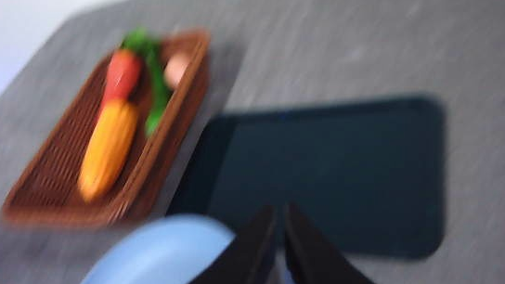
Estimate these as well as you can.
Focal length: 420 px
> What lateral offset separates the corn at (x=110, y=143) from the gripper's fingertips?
19.7 centimeters left
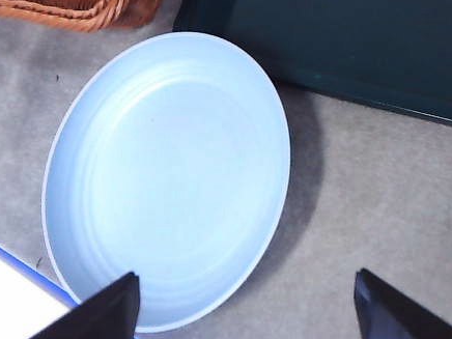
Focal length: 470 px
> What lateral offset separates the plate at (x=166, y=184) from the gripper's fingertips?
5.8 centimeters left
